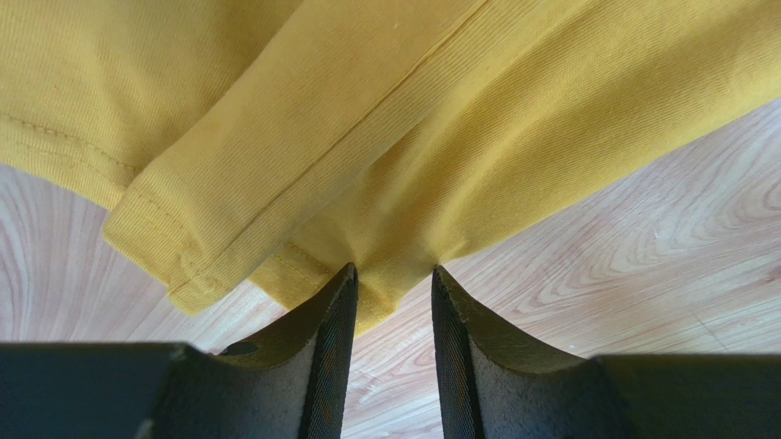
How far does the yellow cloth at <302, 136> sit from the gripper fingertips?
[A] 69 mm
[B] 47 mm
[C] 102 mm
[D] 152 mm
A

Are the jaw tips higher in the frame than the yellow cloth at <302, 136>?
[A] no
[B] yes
A

